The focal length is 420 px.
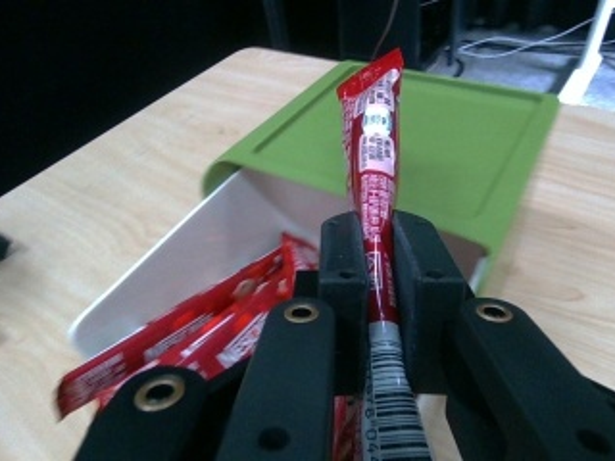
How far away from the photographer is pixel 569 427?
0.046m

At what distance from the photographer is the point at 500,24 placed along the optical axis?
6.338 ft

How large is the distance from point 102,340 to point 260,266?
0.090 m

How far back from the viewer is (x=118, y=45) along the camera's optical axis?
3.663 feet

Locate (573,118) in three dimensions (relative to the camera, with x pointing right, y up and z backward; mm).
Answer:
(270, 114, -406)

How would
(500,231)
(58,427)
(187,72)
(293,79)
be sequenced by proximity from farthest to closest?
(187,72)
(293,79)
(58,427)
(500,231)

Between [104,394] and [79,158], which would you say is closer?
[104,394]

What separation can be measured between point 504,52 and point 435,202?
1964 mm

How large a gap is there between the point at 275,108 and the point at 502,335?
477 mm

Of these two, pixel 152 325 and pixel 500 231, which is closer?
pixel 500 231

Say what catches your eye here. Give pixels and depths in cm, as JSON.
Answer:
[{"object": "white box", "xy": [175, 262], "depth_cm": 20.5}]

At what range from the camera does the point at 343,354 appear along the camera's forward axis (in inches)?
3.07

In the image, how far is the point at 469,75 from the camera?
168.1cm

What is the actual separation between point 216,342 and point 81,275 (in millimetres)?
218

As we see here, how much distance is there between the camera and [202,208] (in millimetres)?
210

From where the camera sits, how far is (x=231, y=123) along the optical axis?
49.3 centimetres

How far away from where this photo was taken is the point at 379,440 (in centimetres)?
6.9

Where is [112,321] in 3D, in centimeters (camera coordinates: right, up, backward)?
(-8.5, -4.0, -18.6)
